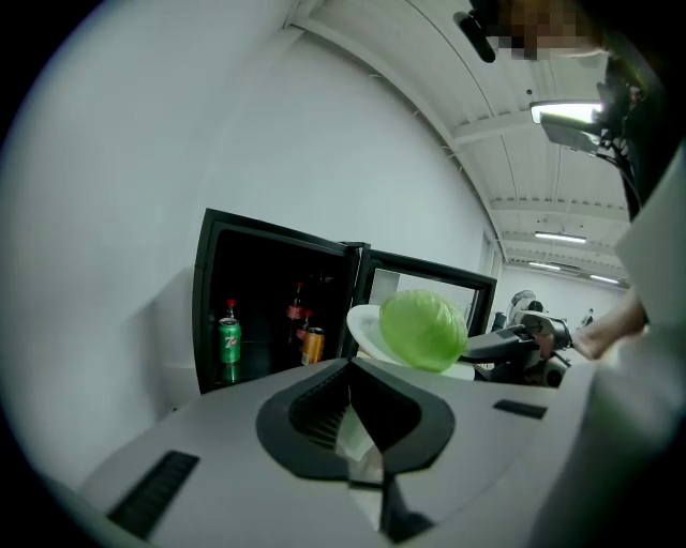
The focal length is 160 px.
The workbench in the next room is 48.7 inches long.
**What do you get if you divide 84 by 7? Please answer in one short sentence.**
Dividing 84 by 7 gives 12.

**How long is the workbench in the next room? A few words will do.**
48.7 inches

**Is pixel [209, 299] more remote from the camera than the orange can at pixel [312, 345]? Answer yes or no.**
No.

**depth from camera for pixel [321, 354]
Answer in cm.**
47.4

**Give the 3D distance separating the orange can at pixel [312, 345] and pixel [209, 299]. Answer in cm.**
30.5

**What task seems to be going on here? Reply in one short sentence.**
Someone seems to be using a gripper to handle a round green item on a white dish beside an open mini fridge.

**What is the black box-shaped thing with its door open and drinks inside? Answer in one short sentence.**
It is a small black fridge.

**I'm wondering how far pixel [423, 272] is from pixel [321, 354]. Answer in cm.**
39.3

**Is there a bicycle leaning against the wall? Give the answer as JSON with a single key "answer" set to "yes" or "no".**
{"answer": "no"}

